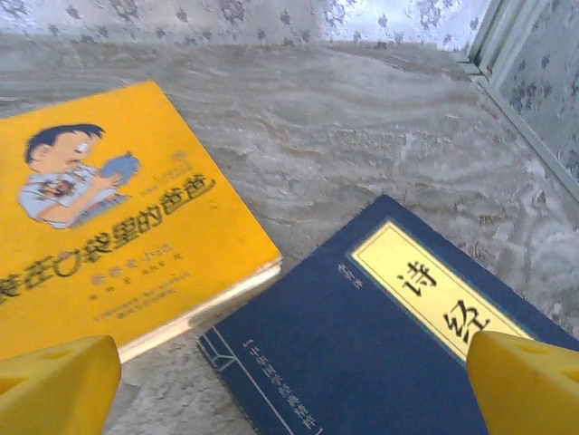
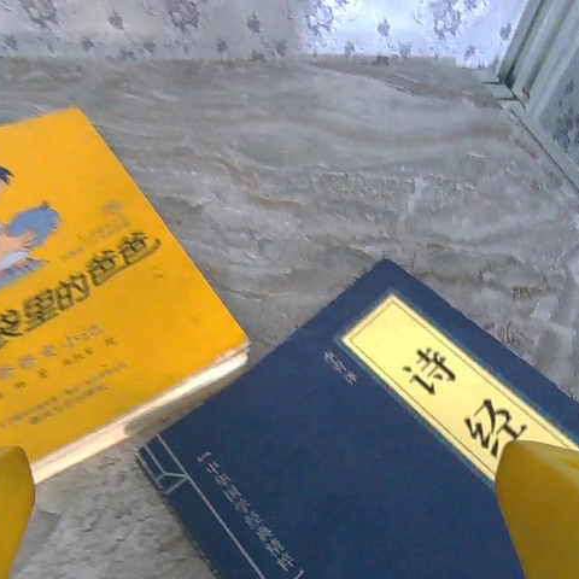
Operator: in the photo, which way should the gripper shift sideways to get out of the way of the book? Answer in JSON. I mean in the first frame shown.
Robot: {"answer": "right"}
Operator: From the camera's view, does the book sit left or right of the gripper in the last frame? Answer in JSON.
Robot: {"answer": "left"}
